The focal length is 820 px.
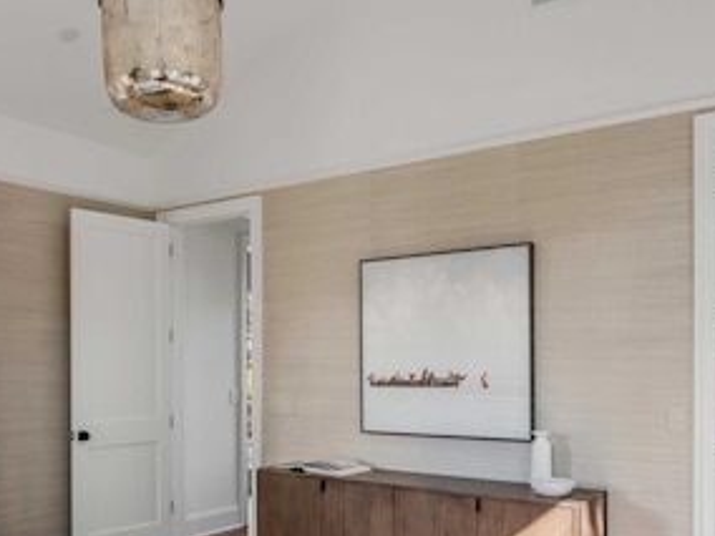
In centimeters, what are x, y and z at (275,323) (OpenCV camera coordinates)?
(-53, 37, 521)

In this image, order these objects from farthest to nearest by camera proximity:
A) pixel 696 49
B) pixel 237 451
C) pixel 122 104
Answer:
1. pixel 237 451
2. pixel 696 49
3. pixel 122 104

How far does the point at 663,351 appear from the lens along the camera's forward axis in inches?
152

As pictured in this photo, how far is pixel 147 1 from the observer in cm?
211

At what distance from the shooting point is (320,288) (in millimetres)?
5044

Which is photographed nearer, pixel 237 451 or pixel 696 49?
pixel 696 49

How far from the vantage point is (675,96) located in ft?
12.9

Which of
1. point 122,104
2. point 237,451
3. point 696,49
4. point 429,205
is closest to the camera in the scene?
point 122,104

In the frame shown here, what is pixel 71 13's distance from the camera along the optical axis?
4.49 m

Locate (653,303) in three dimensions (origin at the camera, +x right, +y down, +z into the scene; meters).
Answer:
(1.35, 0.18, 3.90)

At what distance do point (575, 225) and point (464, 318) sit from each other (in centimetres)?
73

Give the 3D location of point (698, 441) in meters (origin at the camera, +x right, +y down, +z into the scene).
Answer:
(1.51, 0.79, 3.70)

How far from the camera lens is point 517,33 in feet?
14.4

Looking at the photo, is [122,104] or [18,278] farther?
[18,278]

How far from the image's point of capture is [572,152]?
166 inches

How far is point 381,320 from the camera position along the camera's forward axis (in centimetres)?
470

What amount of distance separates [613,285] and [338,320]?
5.36ft

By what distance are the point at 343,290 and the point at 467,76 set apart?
4.50 ft

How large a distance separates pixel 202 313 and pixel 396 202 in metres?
2.23

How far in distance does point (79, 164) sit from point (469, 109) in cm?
260

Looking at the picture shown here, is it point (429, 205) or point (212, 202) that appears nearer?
point (429, 205)

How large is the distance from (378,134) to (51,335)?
2438 mm

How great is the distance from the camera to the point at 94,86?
16.4 ft
